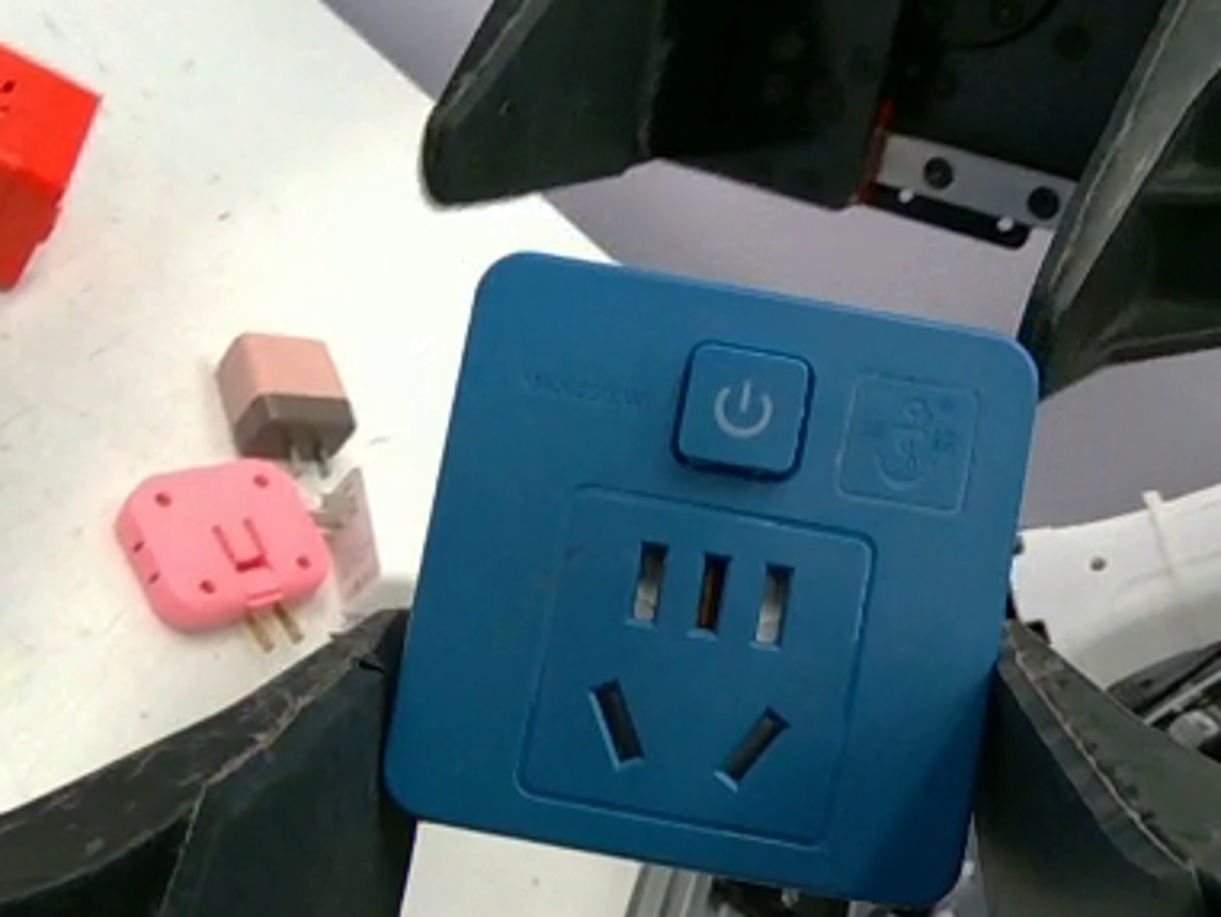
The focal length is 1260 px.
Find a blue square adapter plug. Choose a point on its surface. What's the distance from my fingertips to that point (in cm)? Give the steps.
Where the fingertips would meet: pixel (699, 644), depth ~ 14.9 cm
Blue square adapter plug: pixel (716, 569), depth ~ 12.9 cm
Ahead = object depth - fingertip depth = 12.9 - 14.9 = -2.0 cm
Right of the fingertips ~ 0.2 cm
Down from the fingertips ~ -1.0 cm
Total distance = sqrt(ahead**2 + right**2 + down**2) = sqrt((-2.0)**2 + 0.2**2 + (-1.0)**2) = 2.2 cm
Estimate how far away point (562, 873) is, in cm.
49.0
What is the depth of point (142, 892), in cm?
7.8
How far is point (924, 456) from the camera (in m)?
0.129
